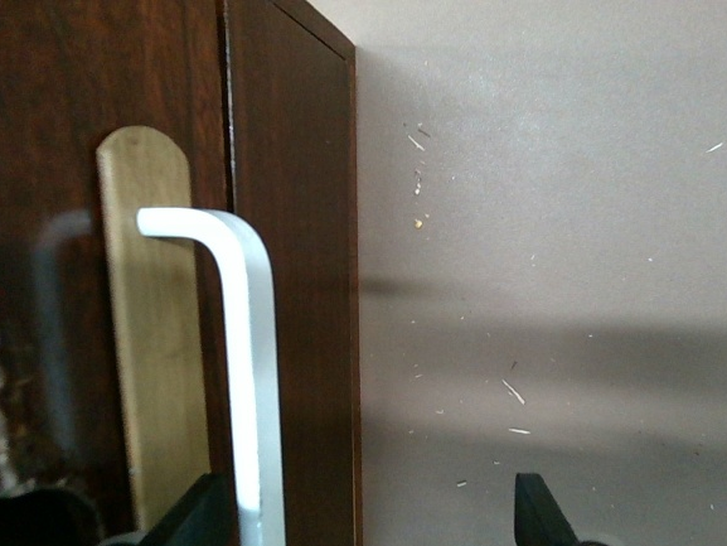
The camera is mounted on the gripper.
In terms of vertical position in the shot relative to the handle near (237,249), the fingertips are further down.
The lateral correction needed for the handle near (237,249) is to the left.
